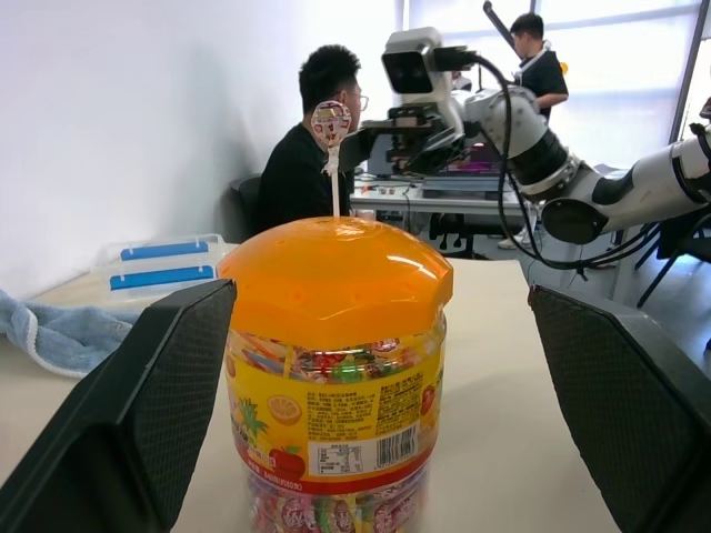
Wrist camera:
[request] Say which is nearer to the lens: the surface at (564,339) or the surface at (444,93).
[reply] surface at (564,339)
[request] How far from the camera would you say the surface at (384,353) is (centimetres)? Number only.
[reply] 19.8
[request] Measured from the camera, is the surface at (408,78) farther than the surface at (554,309)?
[reply] yes
[request] Can you tell how far the surface at (174,260) is from the camera (centimetres)? Number only.
[reply] 68.9
[request] Quick sanity check: the surface at (633,504) more than 3 cm out from the camera?
[reply] yes
[request] How far is it from the surface at (633,504) over to the surface at (384,353) (centimetres)? Number only.
[reply] 13.5
